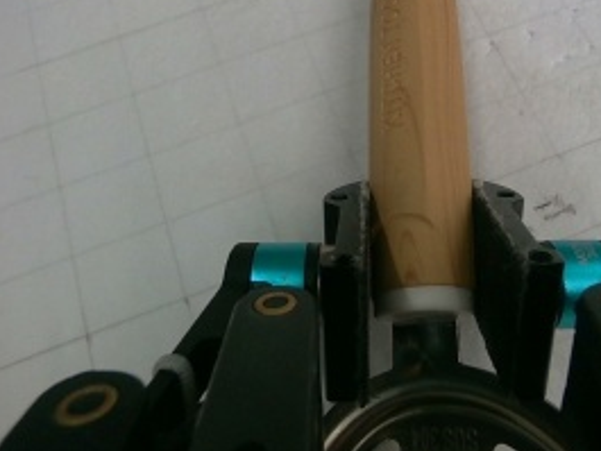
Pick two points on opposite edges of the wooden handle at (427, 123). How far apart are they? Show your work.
Real size ≈ 1.8 cm
Edges: (371, 125), (466, 123)
Apparent size = √((466 − 371)² + (125 − 123)²) = 95 px
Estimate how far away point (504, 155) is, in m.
0.122
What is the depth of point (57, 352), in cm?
11.1
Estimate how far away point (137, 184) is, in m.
0.124
